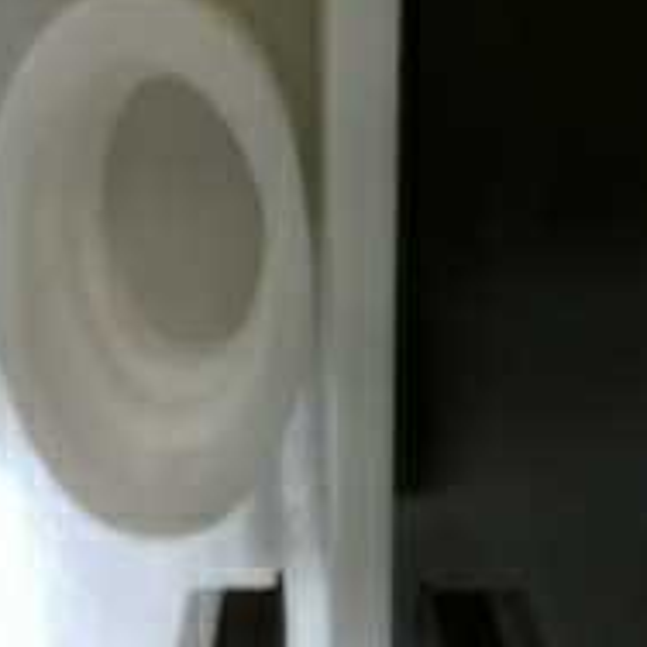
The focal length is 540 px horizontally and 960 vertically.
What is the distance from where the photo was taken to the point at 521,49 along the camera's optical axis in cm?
8.8

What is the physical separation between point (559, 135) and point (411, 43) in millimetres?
26

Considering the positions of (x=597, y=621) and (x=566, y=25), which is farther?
(x=597, y=621)

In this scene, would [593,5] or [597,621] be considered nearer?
[593,5]

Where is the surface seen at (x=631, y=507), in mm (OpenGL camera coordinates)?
(59, -20, -105)

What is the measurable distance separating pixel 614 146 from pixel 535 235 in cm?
1.5

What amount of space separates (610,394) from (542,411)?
1.3 centimetres

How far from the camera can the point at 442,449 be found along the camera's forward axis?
99 millimetres

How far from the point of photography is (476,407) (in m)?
0.098

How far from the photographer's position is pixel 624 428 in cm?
10.1

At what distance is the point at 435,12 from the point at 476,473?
1.84 inches

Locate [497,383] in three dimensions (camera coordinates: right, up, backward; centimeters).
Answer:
(3.1, -0.6, -9.8)

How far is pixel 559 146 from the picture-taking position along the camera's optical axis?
9.1 centimetres

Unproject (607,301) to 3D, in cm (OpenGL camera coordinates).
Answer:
(5.0, 0.2, -9.6)

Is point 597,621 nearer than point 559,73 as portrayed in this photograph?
No

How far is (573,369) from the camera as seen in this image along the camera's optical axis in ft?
0.323

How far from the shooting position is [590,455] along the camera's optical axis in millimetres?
102

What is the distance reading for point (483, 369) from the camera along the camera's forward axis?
0.319ft

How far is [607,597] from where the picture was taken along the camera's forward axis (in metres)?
0.108

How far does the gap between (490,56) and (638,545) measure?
0.062 metres
